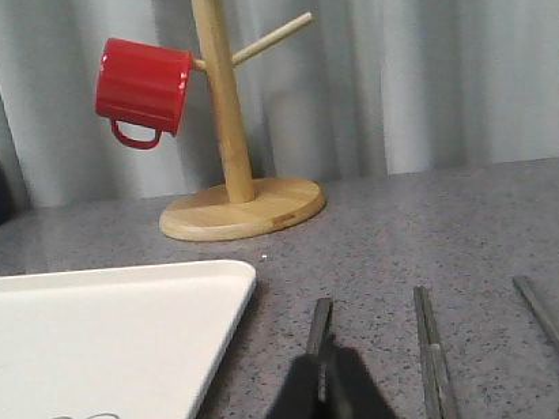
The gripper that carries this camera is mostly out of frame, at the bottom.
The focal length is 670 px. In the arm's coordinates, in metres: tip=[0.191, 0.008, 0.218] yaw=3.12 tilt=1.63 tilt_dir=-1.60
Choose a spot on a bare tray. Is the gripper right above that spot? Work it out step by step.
Bare tray: pixel (60, 358)
Where the gripper would land: below the picture
Gap right in the picture ≈ -0.166 m
Gap up in the picture ≈ 0.240 m
Picture right, in the arm's axes = (cos(yaw), sin(yaw)) = (cos(3.12), sin(3.12)) = (-1.000, 0.022)
Picture up, in the arm's axes = (-sin(yaw), cos(yaw)) = (-0.022, -1.000)
Move = gap right · picture right + gap up · picture up = -0.166 · (-1.000, 0.022) + 0.240 · (-0.022, -1.000) = (0.161, -0.244) m
New position = tip + move = (0.191, 0.008) + (0.161, -0.244) = (0.352, -0.236) m
Length of the move = √(0.161² + (-0.244)²) = 0.292 m
Lined up (within 0.02 m)? 0.292 ≥ 0.02, so no
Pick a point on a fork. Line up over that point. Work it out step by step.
Fork: pixel (320, 320)
Where the gripper would land: below the picture
Gap right in the picture ≈ -0.016 m
Gap up in the picture ≈ 0.253 m
Picture right, in the arm's axes = (cos(yaw), sin(yaw)) = (cos(3.12), sin(3.12)) = (-1.000, 0.022)
Picture up, in the arm's axes = (-sin(yaw), cos(yaw)) = (-0.022, -1.000)
Move = gap right · picture right + gap up · picture up = -0.016 · (-1.000, 0.022) + 0.253 · (-0.022, -1.000) = (0.010, -0.253) m
New position = tip + move = (0.191, 0.008) + (0.010, -0.253) = (0.201, -0.245) m
Length of the move = √(0.010² + (-0.253)²) = 0.253 m
Lined up already (within 0.02 m)? 0.253 ≥ 0.02, so no
